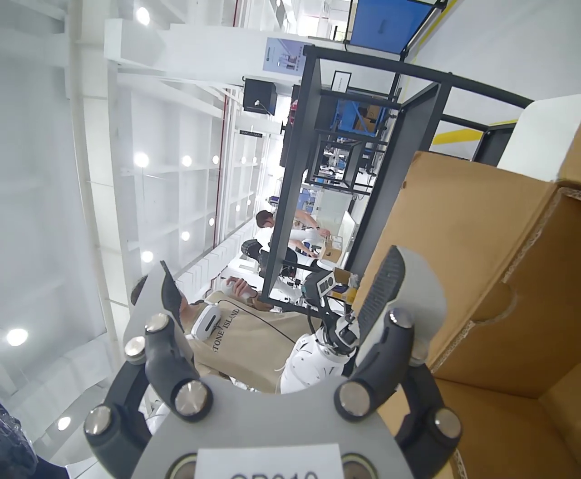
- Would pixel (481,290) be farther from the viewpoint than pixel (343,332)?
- No.
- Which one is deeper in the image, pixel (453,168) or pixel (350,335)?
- Pixel (350,335).
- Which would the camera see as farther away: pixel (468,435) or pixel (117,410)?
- Pixel (468,435).
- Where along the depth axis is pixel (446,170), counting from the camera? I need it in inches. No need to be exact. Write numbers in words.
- Eight inches.
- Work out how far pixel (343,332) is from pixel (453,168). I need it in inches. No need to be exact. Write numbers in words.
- Eleven inches.
